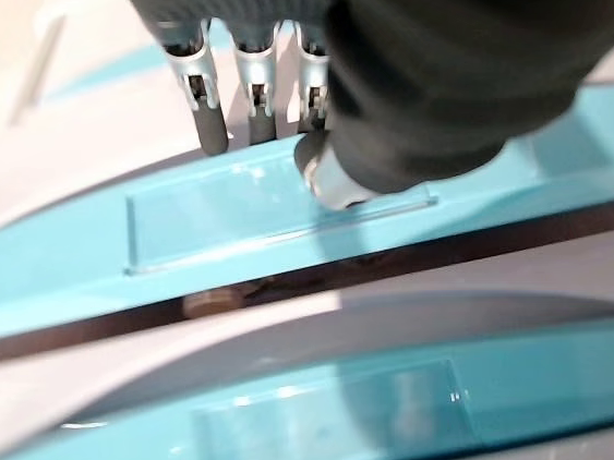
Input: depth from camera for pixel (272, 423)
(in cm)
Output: 12.4
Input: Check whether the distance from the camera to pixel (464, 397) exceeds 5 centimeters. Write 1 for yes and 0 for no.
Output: 1
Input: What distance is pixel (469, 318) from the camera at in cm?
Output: 13.3
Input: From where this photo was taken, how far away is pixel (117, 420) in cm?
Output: 13.5
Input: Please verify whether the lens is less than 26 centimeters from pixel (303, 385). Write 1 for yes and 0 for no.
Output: 1
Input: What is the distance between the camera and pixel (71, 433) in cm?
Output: 13.8
